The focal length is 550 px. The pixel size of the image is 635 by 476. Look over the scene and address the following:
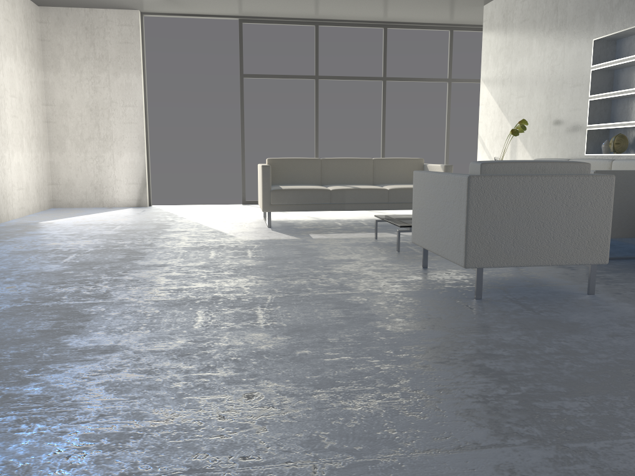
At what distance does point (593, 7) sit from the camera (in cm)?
475

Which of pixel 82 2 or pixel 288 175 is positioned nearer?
pixel 288 175

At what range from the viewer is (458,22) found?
7658 mm

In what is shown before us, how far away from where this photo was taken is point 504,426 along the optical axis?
141 centimetres

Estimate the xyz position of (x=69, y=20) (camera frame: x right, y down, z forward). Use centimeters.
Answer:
(-309, -271, 690)

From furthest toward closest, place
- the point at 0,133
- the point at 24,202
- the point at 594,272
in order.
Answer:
the point at 24,202
the point at 0,133
the point at 594,272

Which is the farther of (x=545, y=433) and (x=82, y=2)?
(x=82, y=2)

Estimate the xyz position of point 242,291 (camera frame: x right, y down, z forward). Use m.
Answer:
(-0.38, 0.27, 2.82)

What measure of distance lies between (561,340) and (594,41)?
3.70m

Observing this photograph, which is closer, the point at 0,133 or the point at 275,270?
the point at 275,270

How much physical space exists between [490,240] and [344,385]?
4.16ft

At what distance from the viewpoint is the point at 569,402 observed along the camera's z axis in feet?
5.10

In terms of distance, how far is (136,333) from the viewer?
2.15 meters

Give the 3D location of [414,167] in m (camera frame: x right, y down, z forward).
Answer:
(1.05, -0.76, 6.00)

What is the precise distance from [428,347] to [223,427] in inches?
34.2

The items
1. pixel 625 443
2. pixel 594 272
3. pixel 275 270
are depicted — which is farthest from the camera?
pixel 275 270

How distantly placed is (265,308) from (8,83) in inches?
194

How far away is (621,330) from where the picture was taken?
7.17 feet

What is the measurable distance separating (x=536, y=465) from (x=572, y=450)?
124 mm

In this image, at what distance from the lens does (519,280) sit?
3066 millimetres

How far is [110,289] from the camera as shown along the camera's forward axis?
2.85 m

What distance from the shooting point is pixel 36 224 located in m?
5.47

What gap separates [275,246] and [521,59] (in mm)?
3641
